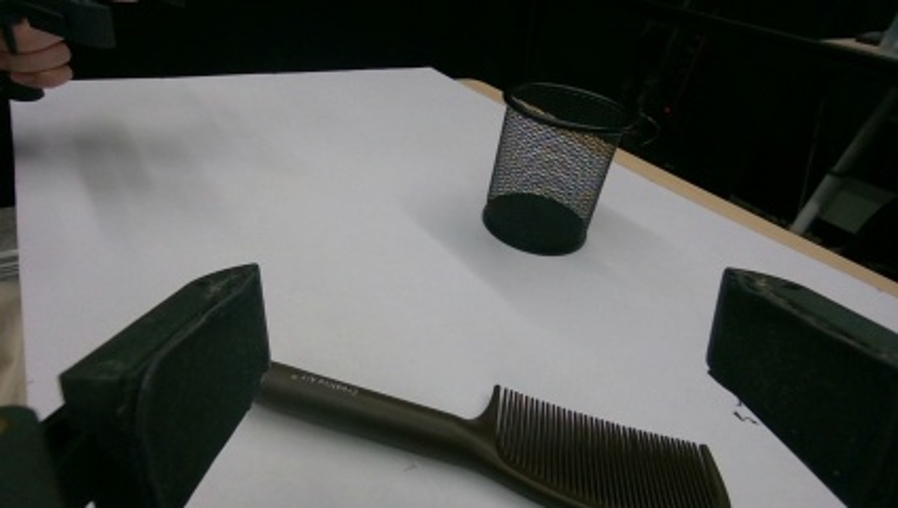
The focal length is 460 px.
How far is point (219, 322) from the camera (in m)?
0.07
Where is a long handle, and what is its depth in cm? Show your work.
Position in the image: (414, 428)
Opposite edges: (369, 437), (381, 394)
Span in the image = √((381 - 369)² + (437 - 394)²) = 45 px
True span ≈ 1.8 cm
Depth = focal length × true span / span in the image = 460 × 1.8 / 45 = 18.4 cm
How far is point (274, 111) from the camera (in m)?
0.49
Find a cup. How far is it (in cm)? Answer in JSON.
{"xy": [566, 123], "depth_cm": 27.7}
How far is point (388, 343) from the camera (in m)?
0.24
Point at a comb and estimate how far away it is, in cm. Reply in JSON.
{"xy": [572, 460], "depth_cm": 19.5}
